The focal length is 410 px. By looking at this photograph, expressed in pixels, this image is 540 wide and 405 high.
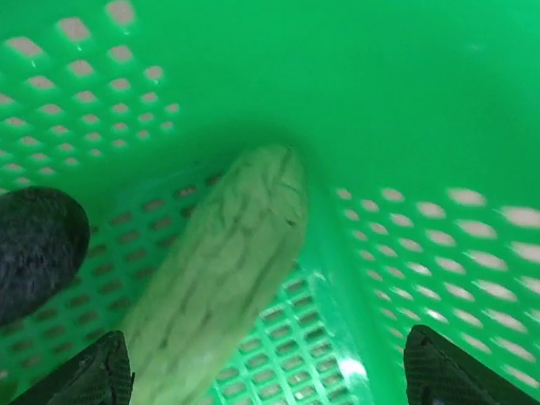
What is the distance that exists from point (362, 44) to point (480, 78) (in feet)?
0.063

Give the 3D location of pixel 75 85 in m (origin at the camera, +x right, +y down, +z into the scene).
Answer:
(-0.036, -0.022, 0.075)

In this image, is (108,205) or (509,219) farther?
(108,205)

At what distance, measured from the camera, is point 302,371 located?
0.501 ft

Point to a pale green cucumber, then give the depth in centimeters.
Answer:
(217,293), 10.9 centimeters

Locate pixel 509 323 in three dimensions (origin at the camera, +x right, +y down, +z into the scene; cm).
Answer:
(5.3, 2.7, 9.1)

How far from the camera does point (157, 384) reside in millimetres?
109

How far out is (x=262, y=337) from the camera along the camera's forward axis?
14.8 centimetres

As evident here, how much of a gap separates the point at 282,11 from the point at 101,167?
7.6 cm

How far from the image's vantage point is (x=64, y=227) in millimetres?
108

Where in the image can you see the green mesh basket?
[349,60]

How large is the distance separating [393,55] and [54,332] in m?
0.134

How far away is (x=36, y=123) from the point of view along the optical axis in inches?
3.29

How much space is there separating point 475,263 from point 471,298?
0.012 m

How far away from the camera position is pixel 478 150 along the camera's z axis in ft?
0.243

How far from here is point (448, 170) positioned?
8.3 cm

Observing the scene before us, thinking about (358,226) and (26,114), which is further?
(358,226)

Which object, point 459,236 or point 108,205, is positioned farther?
point 108,205

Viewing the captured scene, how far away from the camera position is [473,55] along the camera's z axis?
61mm
